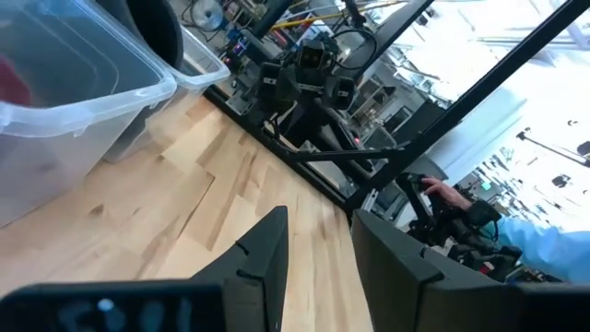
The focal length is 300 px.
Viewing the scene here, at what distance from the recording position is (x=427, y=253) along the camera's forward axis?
73 mm

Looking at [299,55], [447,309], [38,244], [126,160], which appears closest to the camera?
[447,309]

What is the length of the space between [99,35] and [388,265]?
0.299 m

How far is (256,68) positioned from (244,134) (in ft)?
0.695

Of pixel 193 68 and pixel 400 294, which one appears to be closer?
pixel 400 294

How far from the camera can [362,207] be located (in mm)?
704

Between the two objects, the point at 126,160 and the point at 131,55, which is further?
the point at 126,160

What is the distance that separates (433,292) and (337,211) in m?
0.643

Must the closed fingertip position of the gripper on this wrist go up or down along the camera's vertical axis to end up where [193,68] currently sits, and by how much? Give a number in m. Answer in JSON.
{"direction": "up", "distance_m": 0.164}

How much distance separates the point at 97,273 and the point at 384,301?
0.840 feet

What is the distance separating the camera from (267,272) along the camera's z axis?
6.4 cm

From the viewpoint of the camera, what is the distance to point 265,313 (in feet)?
0.211

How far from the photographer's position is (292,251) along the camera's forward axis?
453 mm

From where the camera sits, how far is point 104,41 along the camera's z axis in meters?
0.256

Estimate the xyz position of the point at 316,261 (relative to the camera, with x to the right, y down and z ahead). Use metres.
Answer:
(0.030, 0.149, 0.477)

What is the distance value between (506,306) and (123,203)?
33.8 cm

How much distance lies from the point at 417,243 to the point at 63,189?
304mm

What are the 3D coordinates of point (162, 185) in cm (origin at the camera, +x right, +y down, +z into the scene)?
(-16.4, 2.1, 36.1)

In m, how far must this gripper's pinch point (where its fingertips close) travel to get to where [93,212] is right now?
0.263

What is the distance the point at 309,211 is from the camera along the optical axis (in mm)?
584

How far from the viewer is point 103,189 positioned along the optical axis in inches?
11.83

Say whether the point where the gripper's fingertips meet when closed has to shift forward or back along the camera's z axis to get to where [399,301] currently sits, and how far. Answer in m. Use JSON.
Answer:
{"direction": "back", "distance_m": 0.039}

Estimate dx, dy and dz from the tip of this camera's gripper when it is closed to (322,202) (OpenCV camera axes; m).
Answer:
(0.044, 0.057, 0.554)

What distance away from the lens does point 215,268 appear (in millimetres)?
63

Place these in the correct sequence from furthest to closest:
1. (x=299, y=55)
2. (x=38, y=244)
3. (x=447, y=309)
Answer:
(x=299, y=55) → (x=38, y=244) → (x=447, y=309)

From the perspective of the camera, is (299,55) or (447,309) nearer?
(447,309)

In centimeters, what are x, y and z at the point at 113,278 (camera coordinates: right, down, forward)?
(-15.6, 9.4, 25.0)
